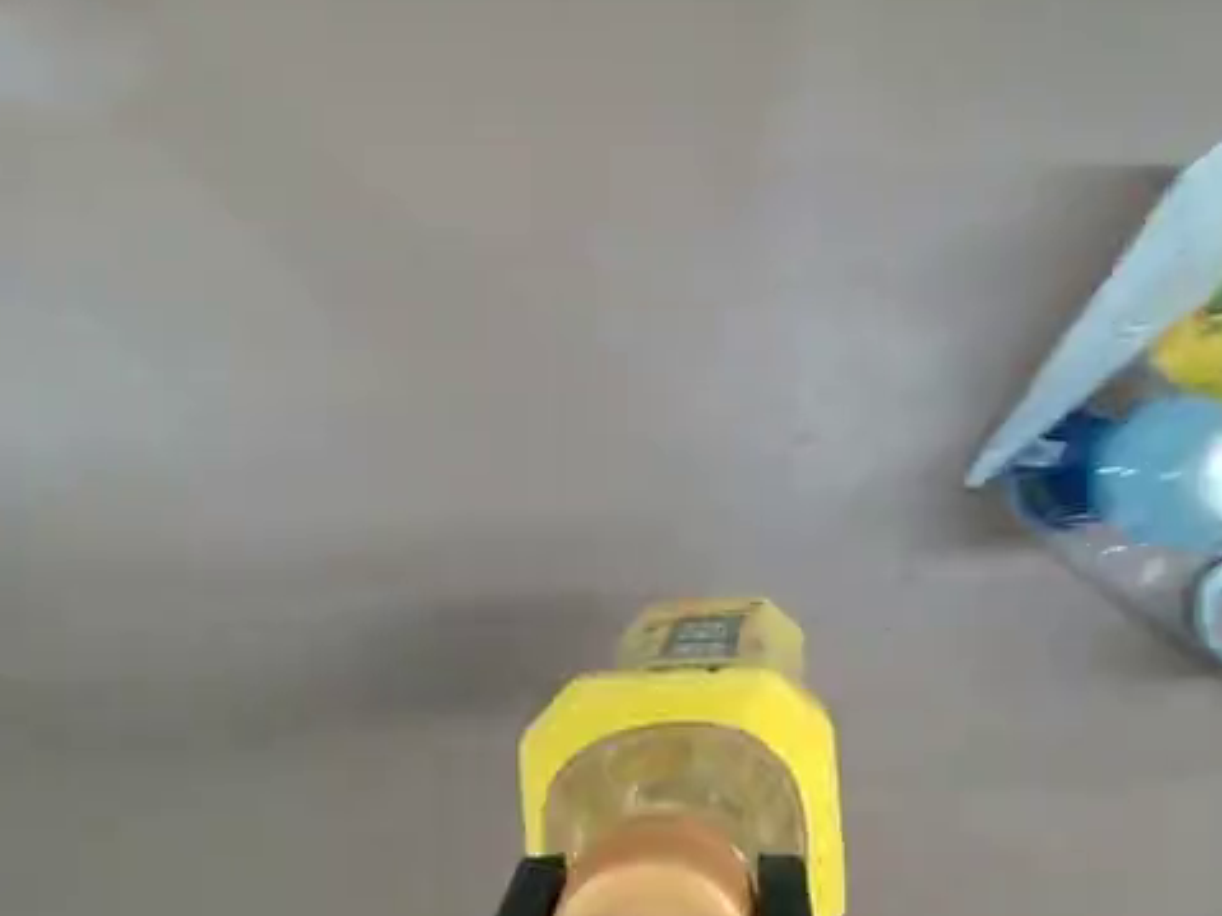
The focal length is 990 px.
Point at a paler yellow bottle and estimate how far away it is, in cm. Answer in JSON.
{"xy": [677, 764], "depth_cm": 16.9}
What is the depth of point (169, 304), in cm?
57.1
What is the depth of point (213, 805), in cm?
59.6
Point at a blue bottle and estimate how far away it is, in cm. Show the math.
Pixel: (1182, 475)
Edges: (1167, 399), (1167, 547)
Apparent size = 547 − 399 = 148 px
Actual size ≈ 6.5 cm
Distance = focal length × actual size / apparent size = 990 × 6.5 / 148 = 43.5 cm
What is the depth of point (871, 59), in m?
0.58
